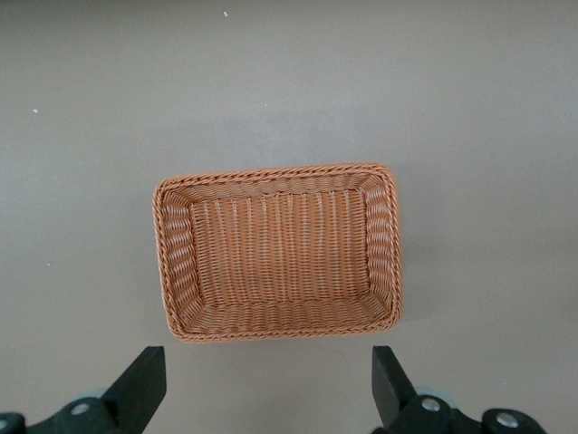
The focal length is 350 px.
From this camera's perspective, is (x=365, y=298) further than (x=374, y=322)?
Yes

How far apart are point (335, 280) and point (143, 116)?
393mm

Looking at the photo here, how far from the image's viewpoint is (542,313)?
0.56 meters

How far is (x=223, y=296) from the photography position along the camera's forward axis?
0.56 metres

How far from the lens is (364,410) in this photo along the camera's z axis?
576mm

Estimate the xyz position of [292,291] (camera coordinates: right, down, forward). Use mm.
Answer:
(5, 118, 558)

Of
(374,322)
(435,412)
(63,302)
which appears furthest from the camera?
(63,302)

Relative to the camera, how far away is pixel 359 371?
1.873 ft

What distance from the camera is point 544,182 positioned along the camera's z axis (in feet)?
1.76

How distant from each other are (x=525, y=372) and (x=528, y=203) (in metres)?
0.28

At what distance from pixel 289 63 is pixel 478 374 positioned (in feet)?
1.91

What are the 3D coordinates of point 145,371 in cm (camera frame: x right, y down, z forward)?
(-5.3, 5.8, 12.9)

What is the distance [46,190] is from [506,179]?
0.72 metres

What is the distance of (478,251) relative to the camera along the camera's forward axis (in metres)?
0.55

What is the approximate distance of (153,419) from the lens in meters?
0.59

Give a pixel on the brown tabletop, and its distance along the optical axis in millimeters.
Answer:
(289, 81), 534 millimeters

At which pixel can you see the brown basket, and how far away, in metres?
(277, 250), 0.552 metres

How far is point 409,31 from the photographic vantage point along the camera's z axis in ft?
1.71

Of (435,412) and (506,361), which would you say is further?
(506,361)
